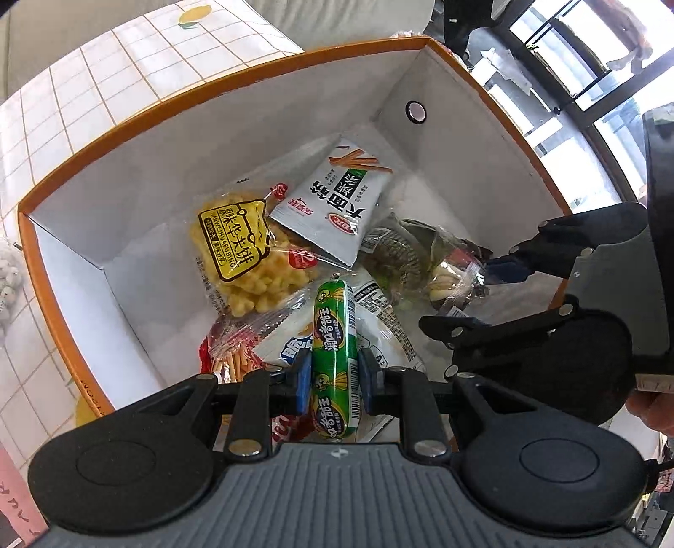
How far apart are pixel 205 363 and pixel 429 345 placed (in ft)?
0.504

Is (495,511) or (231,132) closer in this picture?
(495,511)

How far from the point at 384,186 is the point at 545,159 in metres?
1.718

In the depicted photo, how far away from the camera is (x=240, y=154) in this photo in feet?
0.627

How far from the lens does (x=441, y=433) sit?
64 millimetres

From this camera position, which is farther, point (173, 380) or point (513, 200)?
point (513, 200)

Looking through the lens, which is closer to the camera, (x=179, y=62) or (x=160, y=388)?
(x=160, y=388)

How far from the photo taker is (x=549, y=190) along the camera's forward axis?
0.616 feet

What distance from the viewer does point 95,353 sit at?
0.102m

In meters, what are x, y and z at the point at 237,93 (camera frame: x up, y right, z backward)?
(0.095, -0.051, -0.133)

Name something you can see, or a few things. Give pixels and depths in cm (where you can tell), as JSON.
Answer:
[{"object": "box", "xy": [236, 91], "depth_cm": 13.1}, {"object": "tabletop", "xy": [84, 97]}]

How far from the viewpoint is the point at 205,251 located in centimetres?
16.4

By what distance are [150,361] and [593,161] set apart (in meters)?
2.134

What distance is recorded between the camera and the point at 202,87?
11.4 cm

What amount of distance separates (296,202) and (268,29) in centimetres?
28.1

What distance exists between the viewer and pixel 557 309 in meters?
0.108

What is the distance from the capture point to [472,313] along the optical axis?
7.01 inches

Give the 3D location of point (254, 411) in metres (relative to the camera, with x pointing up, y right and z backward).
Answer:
(-0.034, -0.022, -0.074)
